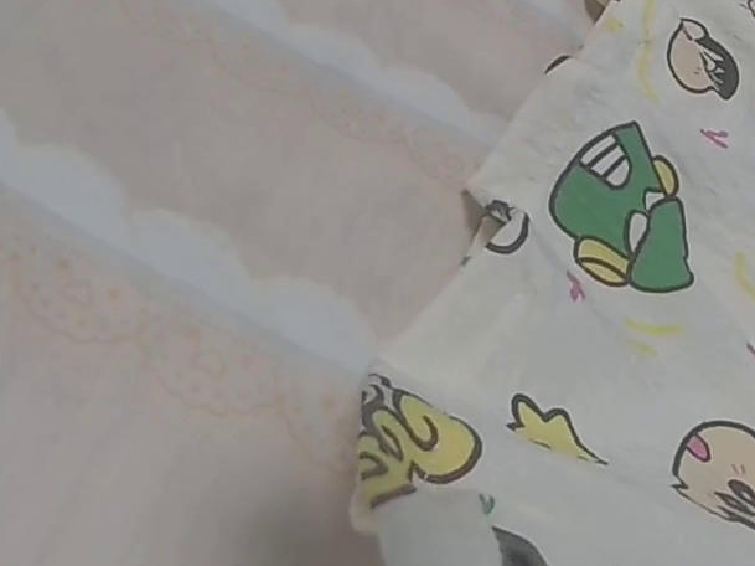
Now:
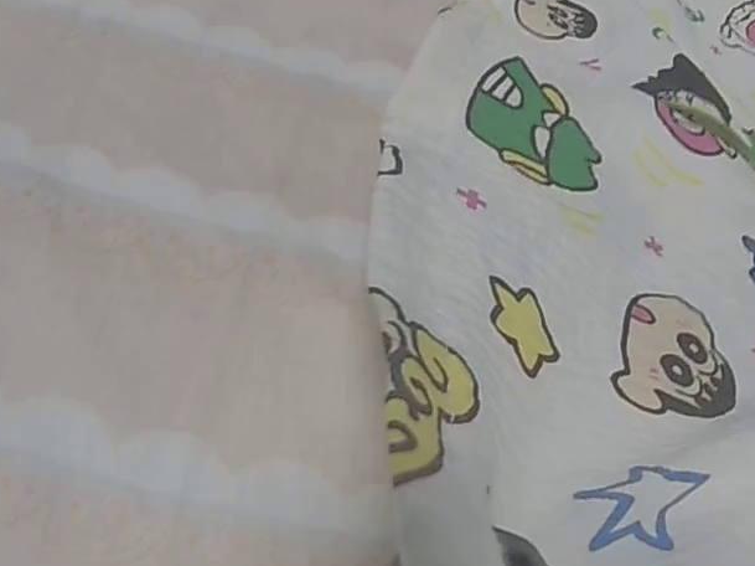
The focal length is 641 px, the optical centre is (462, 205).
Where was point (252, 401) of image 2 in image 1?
[115, 554]
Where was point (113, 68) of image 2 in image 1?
[65, 2]
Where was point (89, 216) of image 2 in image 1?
out of view
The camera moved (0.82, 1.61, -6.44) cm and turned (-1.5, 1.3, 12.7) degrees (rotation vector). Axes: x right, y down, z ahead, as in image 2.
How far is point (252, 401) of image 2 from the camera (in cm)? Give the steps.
Same point in image 1: (115, 554)
Lens distortion: too large to triangulate
Depth by eye: about 15.3 cm
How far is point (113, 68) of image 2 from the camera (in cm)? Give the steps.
Same point in image 1: (65, 2)
Lens distortion: too large to triangulate
Depth by eye: about 20.3 cm
